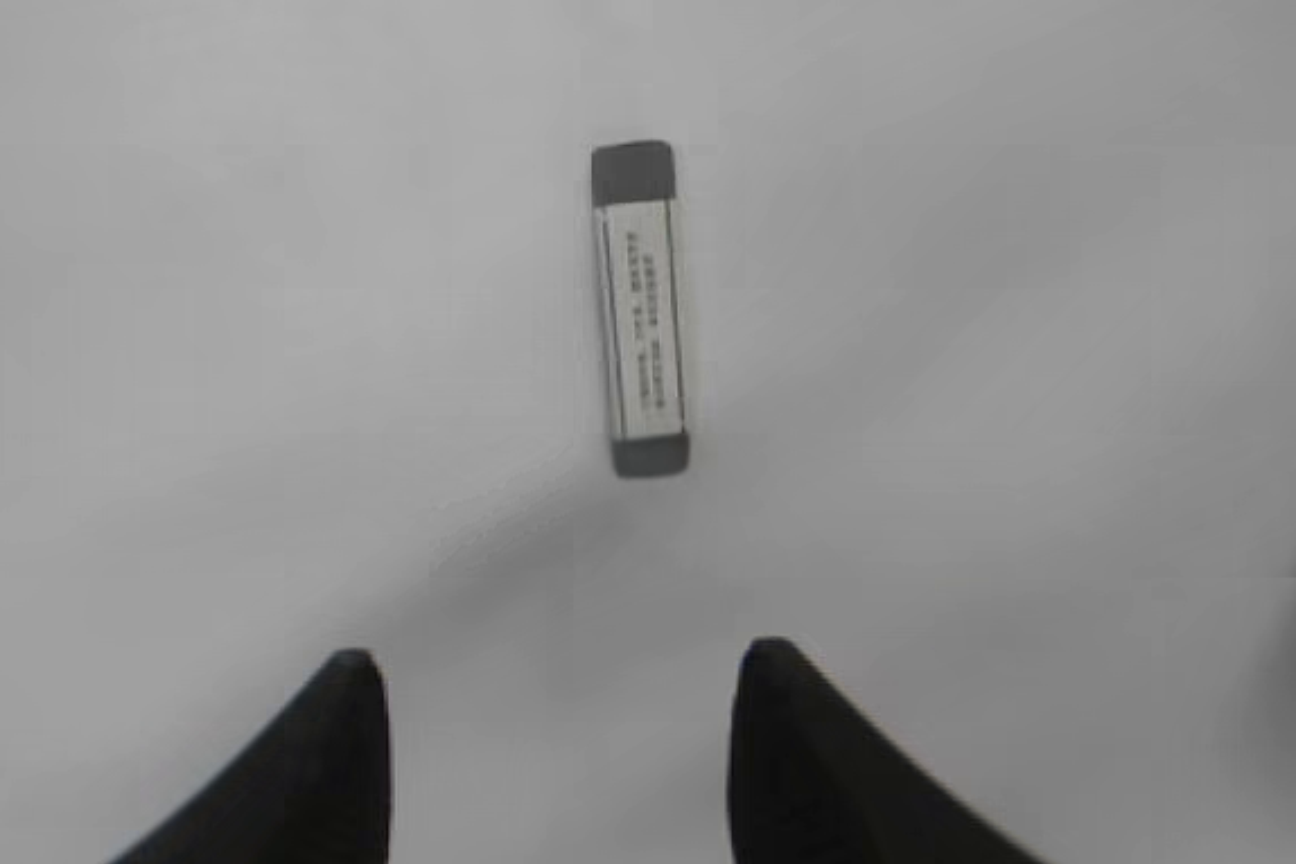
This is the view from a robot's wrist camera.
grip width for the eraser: 1.6 centimeters
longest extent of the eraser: 6.2 centimeters
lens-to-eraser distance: 20.5 centimeters
